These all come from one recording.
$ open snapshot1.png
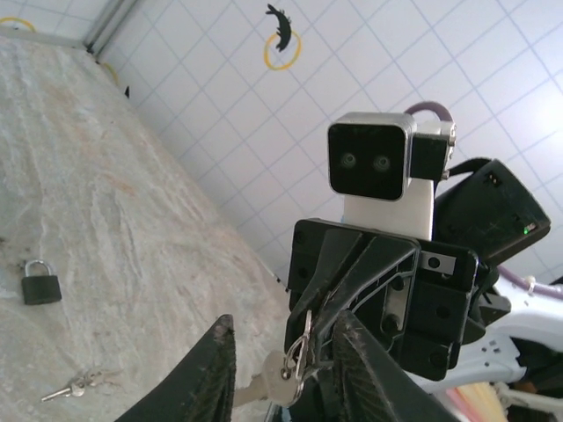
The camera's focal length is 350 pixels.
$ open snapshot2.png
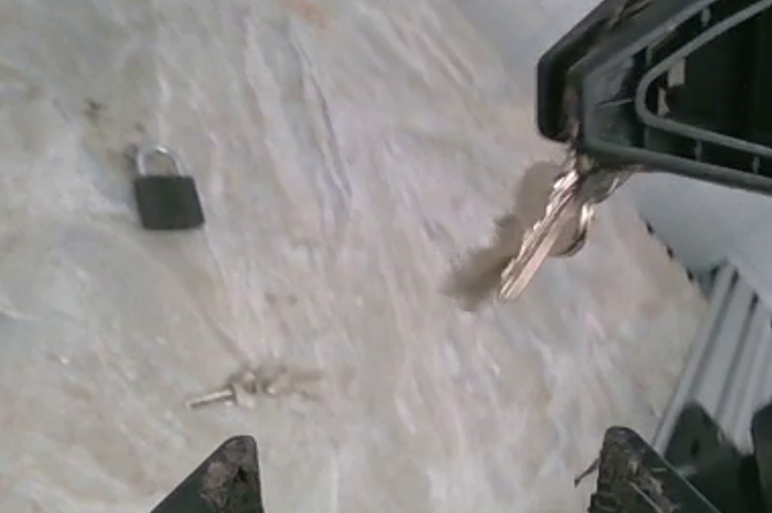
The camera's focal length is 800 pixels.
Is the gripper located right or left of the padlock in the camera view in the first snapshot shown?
right
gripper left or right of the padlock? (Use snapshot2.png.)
right
